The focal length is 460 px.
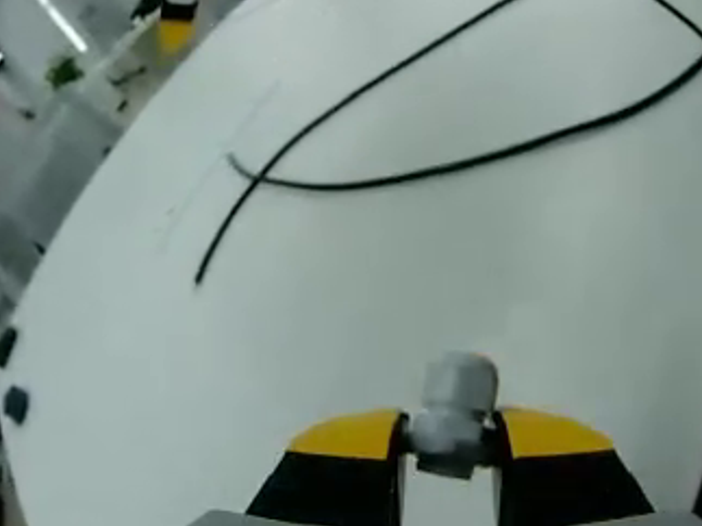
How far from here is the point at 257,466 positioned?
11.67 inches

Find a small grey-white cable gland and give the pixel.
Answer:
(459, 403)

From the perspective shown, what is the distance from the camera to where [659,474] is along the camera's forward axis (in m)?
0.161

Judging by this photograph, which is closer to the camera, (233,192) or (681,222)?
(681,222)

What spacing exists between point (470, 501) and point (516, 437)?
0.148 meters

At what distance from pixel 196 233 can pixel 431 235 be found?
0.302 metres

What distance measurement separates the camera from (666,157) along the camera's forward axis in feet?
0.768

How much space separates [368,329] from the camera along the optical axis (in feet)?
0.997

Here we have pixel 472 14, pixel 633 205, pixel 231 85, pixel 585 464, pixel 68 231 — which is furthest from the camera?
pixel 68 231

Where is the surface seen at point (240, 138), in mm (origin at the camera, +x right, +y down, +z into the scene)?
(-150, -159, 580)

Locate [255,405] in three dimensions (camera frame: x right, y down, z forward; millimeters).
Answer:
(-73, 105, 326)

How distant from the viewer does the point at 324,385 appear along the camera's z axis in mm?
300

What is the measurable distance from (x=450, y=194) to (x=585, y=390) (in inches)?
6.78

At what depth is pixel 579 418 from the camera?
0.200 metres

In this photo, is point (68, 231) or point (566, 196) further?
point (68, 231)

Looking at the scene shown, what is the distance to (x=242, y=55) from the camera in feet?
2.632

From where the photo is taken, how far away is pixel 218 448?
32.4 cm

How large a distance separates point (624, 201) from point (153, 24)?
3697mm
